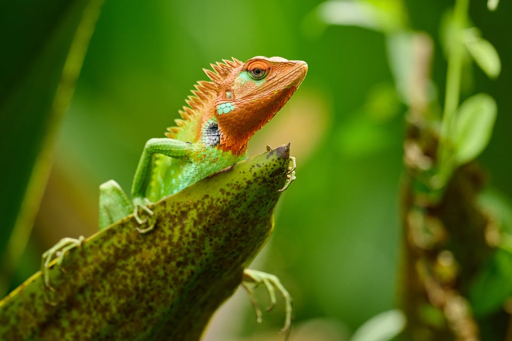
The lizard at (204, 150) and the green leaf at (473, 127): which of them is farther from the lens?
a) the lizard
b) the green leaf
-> b)
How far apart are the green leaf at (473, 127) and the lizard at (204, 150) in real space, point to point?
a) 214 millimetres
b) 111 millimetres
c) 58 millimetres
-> b)
